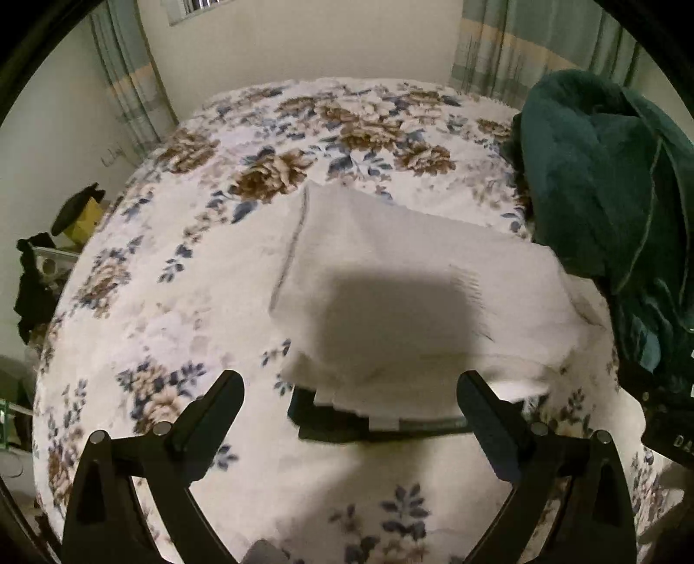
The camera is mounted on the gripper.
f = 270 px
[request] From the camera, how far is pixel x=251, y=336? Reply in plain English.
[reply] 310 mm, roughly.
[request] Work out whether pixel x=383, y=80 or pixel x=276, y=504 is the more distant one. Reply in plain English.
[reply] Pixel x=383, y=80, by depth.
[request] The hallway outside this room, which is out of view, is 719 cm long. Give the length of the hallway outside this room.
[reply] 719 cm long
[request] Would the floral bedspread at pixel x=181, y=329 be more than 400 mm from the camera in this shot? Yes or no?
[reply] no
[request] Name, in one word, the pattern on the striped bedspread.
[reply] Floral
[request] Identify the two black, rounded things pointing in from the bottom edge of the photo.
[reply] They are the fingers of the gripper.
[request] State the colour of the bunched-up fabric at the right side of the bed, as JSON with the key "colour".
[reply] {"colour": "dark green"}
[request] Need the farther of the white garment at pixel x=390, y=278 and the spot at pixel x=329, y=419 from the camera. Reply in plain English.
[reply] Probably the spot at pixel x=329, y=419.
